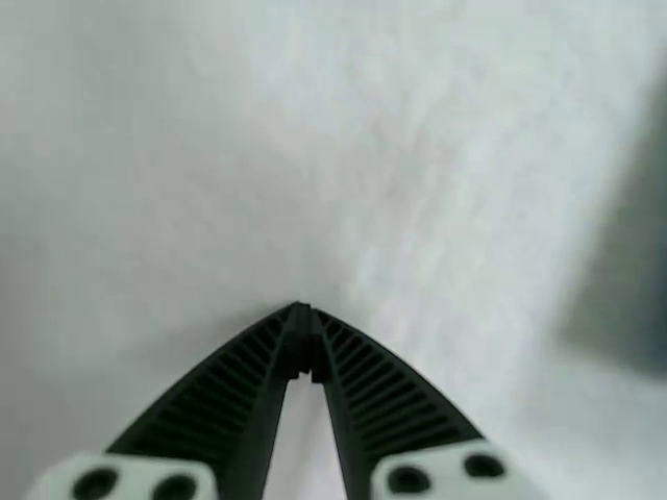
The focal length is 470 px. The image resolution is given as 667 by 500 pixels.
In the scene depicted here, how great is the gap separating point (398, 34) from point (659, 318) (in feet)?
0.308

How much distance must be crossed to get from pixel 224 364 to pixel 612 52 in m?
0.114

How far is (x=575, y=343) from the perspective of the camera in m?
0.118

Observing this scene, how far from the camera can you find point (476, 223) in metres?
0.117

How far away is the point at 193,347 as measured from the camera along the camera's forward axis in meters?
0.125

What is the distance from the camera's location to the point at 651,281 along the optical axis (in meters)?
0.115

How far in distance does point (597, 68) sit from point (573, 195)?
30mm

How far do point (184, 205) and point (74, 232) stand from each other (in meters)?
0.030

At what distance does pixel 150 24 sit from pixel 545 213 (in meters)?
0.107

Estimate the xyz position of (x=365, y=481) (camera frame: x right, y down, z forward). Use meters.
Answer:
(0.005, 0.037, 0.077)

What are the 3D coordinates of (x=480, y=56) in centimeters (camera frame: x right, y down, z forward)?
(3.5, -4.6, 11.2)

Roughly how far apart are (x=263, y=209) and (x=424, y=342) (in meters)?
0.053

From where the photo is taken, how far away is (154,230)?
122 mm

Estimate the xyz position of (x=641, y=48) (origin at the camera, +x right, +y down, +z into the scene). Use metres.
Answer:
(0.072, -0.048, 0.110)

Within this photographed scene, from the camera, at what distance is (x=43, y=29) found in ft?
0.389

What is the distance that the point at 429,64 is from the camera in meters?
0.113

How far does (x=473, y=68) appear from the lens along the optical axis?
0.113 metres

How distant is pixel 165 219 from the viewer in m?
0.122
